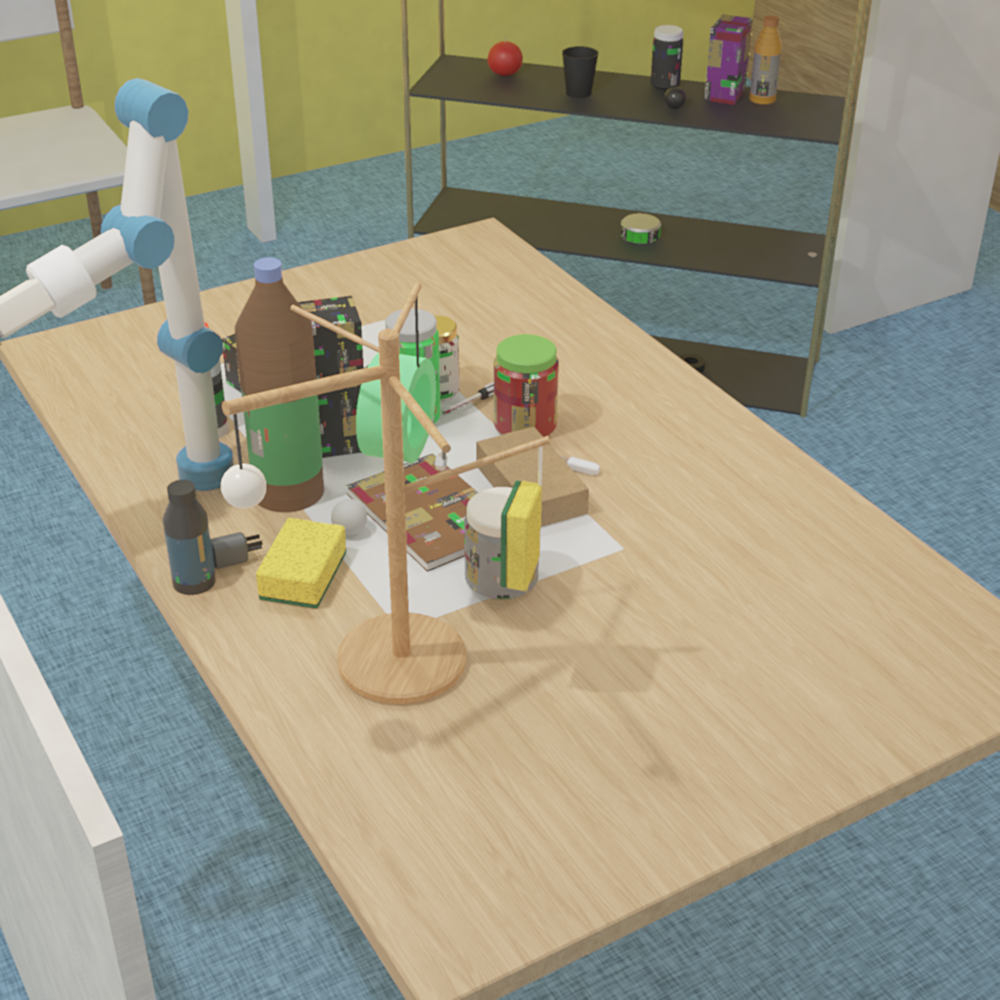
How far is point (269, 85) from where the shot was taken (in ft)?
13.606

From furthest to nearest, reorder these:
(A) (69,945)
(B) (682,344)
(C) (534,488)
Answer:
(B) (682,344) → (C) (534,488) → (A) (69,945)

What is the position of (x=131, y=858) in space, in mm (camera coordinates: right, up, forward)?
(-554, -539, 2315)

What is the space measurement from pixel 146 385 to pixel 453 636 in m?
0.684

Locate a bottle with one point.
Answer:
[272, 366]

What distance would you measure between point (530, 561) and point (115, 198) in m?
2.916

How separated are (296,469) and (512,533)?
0.429 m

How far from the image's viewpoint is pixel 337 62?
165.77 inches

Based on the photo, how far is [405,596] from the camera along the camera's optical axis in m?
1.581

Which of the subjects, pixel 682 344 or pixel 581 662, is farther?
pixel 682 344

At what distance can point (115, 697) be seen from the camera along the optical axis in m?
2.598

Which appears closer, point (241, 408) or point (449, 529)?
point (241, 408)

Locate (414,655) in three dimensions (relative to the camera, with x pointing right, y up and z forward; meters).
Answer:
(-0.090, -0.164, 1.629)

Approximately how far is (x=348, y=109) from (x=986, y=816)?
9.009 ft

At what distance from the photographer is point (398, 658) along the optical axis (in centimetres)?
162.5

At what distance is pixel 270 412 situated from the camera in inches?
69.83

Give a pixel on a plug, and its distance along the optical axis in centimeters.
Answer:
(582,465), 192.2 centimeters

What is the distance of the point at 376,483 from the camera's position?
1886 mm

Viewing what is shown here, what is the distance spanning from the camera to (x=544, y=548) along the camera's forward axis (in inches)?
70.99
